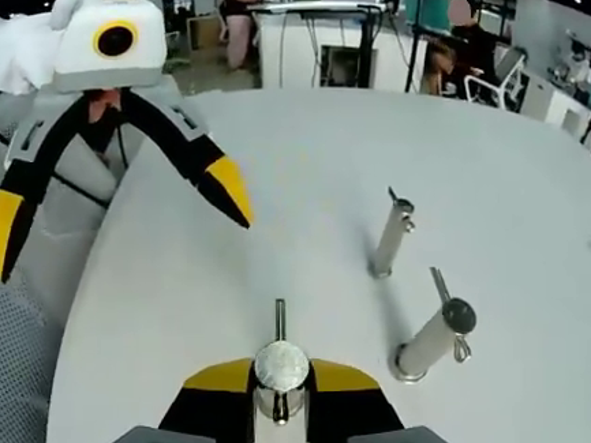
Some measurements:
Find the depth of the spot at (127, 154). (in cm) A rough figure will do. 33 cm
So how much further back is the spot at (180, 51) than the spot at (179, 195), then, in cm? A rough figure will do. 394 cm
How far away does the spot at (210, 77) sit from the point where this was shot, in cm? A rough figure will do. 323 cm
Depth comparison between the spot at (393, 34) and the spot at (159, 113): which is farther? the spot at (393, 34)
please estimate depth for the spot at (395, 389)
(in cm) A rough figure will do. 14 cm
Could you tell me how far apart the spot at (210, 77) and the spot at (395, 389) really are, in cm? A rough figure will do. 381 cm
